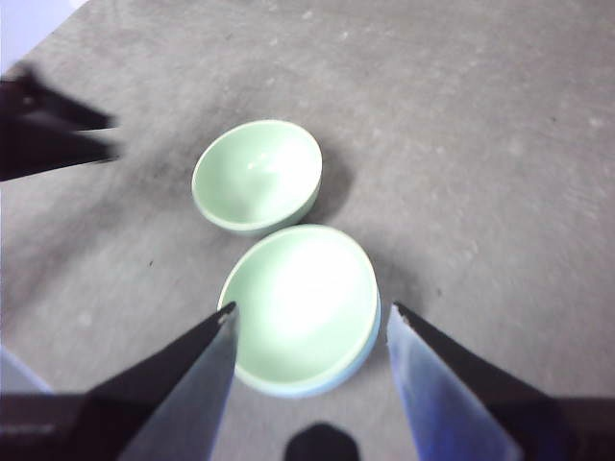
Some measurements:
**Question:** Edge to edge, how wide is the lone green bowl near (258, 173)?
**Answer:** 5.5 in.

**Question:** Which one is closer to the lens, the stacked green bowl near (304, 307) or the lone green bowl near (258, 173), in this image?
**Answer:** The stacked green bowl.

